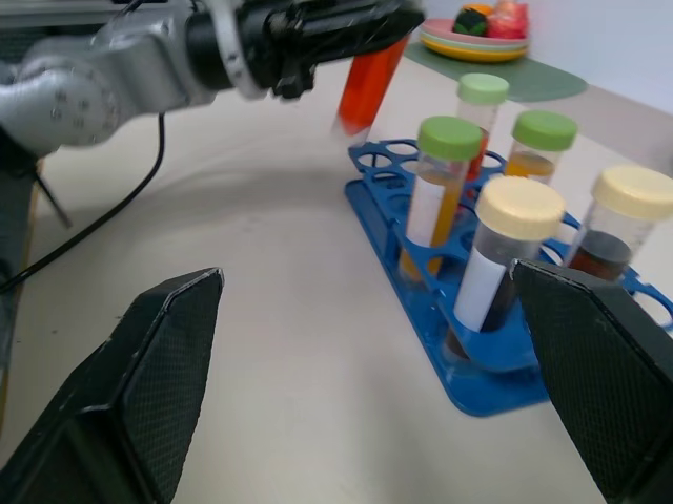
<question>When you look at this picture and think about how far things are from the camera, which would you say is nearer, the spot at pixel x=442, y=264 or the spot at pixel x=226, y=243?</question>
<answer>the spot at pixel x=442, y=264</answer>
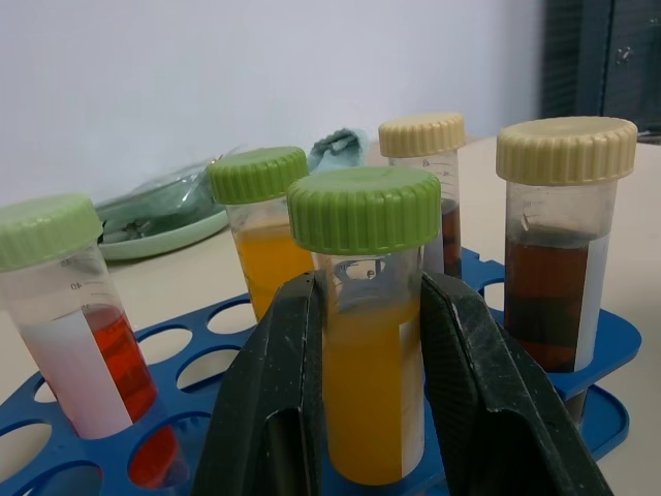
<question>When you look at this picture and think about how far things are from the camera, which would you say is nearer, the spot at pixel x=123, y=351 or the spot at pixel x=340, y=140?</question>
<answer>the spot at pixel x=123, y=351</answer>
